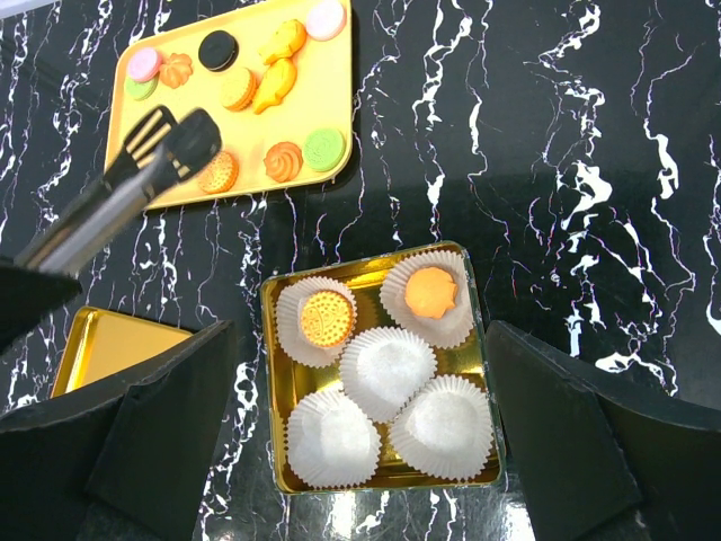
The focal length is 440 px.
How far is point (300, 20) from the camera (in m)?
0.470
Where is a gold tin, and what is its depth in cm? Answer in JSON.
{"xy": [108, 343], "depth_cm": 47.8}
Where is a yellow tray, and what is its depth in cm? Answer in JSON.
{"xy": [319, 102], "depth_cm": 44.2}
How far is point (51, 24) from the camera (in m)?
0.619
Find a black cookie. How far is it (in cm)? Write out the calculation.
Location: (219, 47)
Edges: (203, 65), (232, 36)
Size in the image = sqrt((232 - 203)**2 + (65 - 36)**2) = 41 px
True size ~ 4.5 cm
Depth = focal length * true size / size in the image = 440 * 4.5 / 41 = 48.3 cm
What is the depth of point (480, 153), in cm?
38.4
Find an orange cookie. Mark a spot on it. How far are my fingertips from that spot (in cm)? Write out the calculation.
Where the fingertips would meet: at (359, 333), depth ~ 14.9 cm
Orange cookie: at (327, 315), depth ~ 38.2 cm
Forward = object depth - fingertip depth = 38.2 - 14.9 = 23.3 cm
Right of the fingertips ~ -3.1 cm
Down from the fingertips ~ 1.5 cm
Total distance = sqrt(forward**2 + right**2 + down**2) = sqrt(23.3**2 + (-3.1)**2 + 1.5**2) = 23.6 cm
